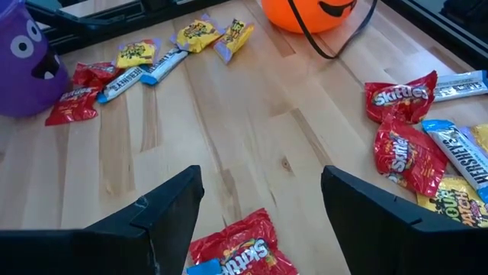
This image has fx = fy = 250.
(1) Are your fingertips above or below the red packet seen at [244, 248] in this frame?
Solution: above
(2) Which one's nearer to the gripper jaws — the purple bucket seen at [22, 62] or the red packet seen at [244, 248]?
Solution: red packet
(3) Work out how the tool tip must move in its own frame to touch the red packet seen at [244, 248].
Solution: 9 mm left / 117 mm down / 76 mm forward
